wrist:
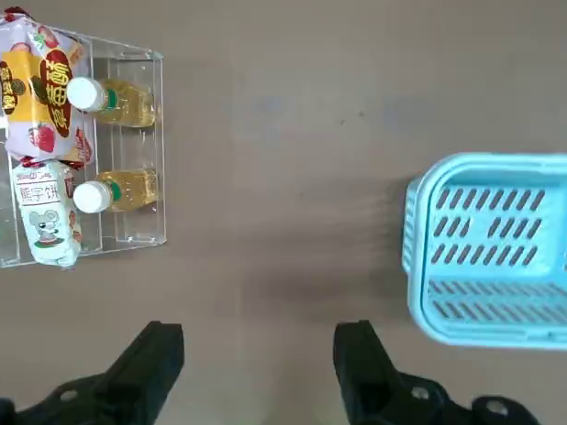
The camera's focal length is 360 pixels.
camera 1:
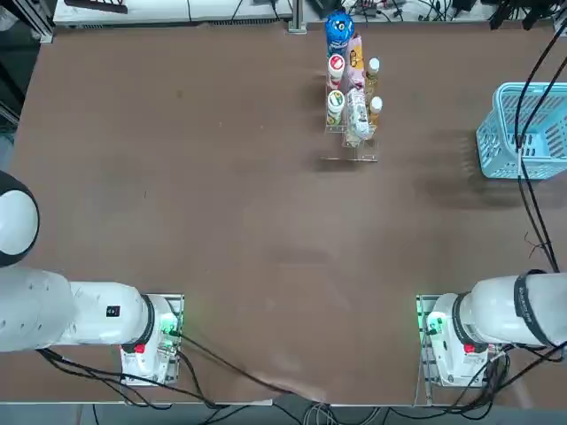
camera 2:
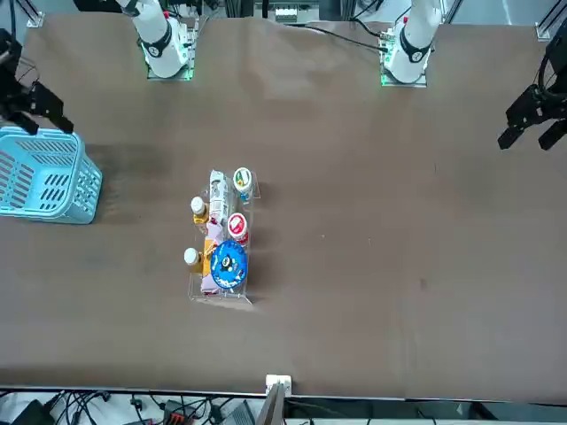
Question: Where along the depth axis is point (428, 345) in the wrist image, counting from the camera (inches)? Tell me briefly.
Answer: Maybe 24.6 inches.

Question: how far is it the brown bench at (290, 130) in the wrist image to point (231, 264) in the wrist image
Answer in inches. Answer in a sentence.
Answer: I'd say 9.9 inches.

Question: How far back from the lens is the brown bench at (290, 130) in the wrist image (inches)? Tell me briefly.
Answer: Roughly 22.9 inches from the viewpoint.

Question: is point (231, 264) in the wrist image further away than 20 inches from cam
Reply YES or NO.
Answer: YES

